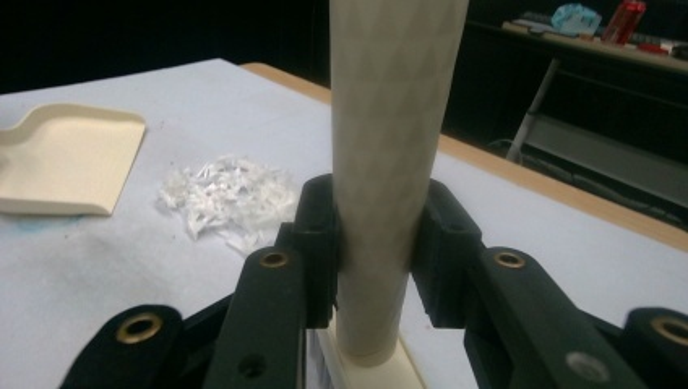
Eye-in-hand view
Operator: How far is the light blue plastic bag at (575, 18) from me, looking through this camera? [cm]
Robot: It's 104.9 cm away.
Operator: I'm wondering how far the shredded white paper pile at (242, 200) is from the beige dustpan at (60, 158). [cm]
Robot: ~20.3 cm
